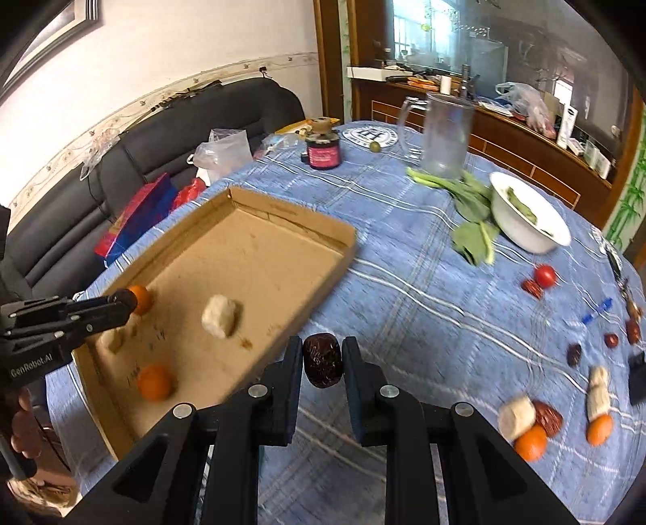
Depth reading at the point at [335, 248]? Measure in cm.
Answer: 26.7 cm.
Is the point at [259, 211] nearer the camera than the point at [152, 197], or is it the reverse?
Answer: The point at [259, 211].
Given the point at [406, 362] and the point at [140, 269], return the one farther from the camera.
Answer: The point at [140, 269].
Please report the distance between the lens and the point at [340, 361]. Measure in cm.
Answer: 11.6 cm.
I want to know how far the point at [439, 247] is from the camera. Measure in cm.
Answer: 26.3 cm.
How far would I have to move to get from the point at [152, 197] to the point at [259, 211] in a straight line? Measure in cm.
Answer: 54.8 cm.
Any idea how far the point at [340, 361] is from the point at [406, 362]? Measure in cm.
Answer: 10.0 cm.
